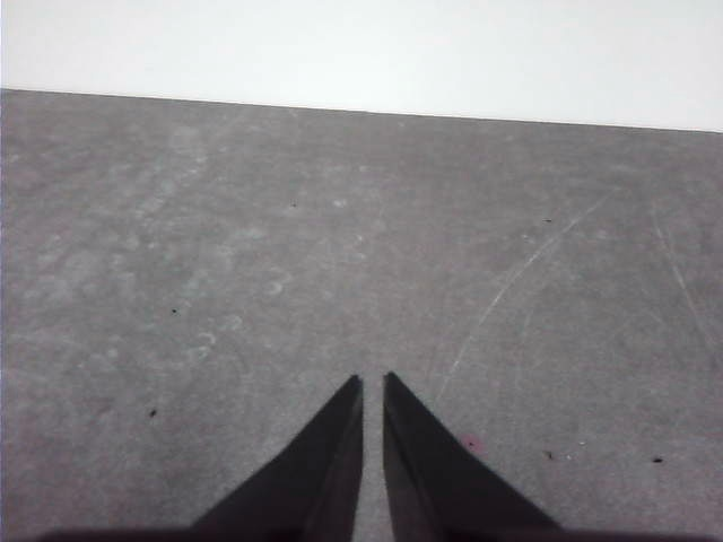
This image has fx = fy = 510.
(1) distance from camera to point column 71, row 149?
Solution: I'd estimate 54 centimeters.
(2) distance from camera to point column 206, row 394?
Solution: I'd estimate 27 centimeters.
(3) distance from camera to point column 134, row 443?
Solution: I'd estimate 24 centimeters.
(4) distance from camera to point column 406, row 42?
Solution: I'd estimate 63 centimeters.
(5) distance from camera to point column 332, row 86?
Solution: I'd estimate 67 centimeters.
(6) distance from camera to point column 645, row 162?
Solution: I'd estimate 60 centimeters.
